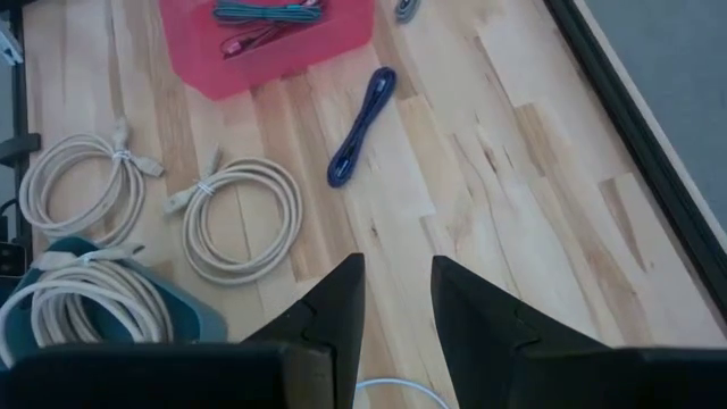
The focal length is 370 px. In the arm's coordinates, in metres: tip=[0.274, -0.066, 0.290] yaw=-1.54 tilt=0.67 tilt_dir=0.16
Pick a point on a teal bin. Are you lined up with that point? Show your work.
Teal bin: pixel (208, 331)
Where the gripper would land, going straight down: (402, 307)
Gap right in the picture ≈ -0.189 m
Gap up in the picture ≈ -0.024 m
Picture right, in the arm's axes = (cos(yaw), sin(yaw)) = (cos(-1.54), sin(-1.54)) = (0.031, -1.000)
Picture up, in the arm's axes = (-sin(yaw), cos(yaw)) = (1.000, 0.031)
Move = gap right × picture right + gap up × picture up = -0.189 × (0.031, -1.000) + (-0.024) × (1.000, 0.031) = (-0.030, 0.188) m
New position = tip + move = (0.274, -0.066) + (-0.030, 0.188) = (0.244, 0.122) m
Distance to move = √((-0.030)² + 0.188²) = 0.190 m
Lined up (within 0.02 m)? 0.190 ≥ 0.02, so no
